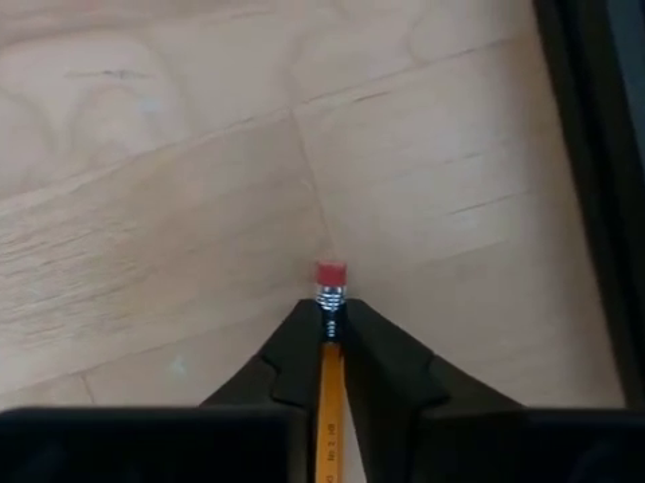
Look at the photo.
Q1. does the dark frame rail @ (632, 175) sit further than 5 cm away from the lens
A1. Yep

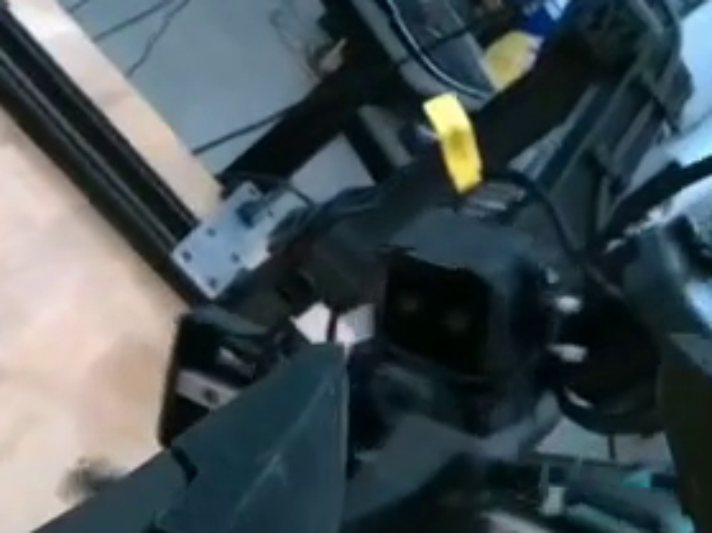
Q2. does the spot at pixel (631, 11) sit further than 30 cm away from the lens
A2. Yep

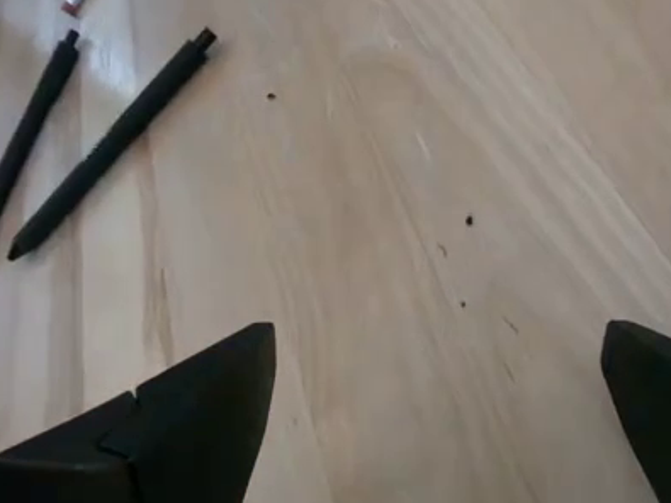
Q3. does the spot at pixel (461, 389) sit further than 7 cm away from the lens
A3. Yep

